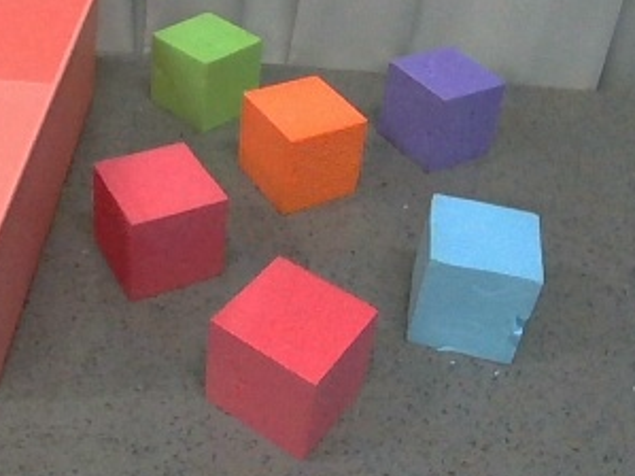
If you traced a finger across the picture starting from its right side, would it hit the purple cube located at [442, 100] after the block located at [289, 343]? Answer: No.
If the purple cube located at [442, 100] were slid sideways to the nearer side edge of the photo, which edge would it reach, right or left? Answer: Right.
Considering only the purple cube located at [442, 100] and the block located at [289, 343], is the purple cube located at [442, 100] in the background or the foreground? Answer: The background.
